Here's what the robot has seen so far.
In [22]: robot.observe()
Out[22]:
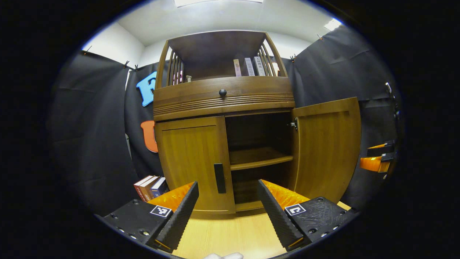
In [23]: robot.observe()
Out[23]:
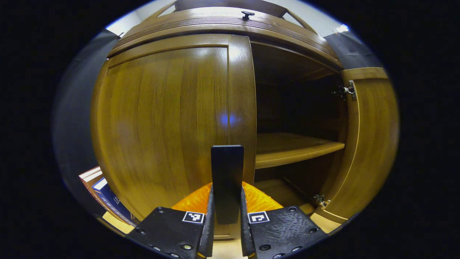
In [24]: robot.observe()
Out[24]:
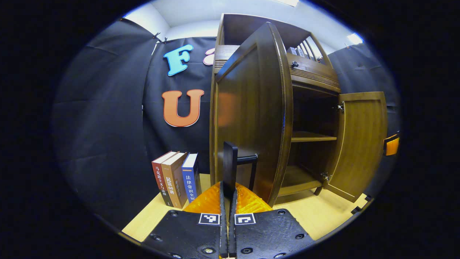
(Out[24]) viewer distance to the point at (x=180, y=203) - 373 mm.
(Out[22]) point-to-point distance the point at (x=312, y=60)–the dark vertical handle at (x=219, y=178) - 1229 mm.
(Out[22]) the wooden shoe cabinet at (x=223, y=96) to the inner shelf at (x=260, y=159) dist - 315 mm.
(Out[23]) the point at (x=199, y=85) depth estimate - 118 mm.
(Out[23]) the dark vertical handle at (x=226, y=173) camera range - 102 mm.
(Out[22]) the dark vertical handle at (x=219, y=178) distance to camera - 375 mm.
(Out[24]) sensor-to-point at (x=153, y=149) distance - 744 mm.
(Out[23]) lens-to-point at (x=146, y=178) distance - 124 mm.
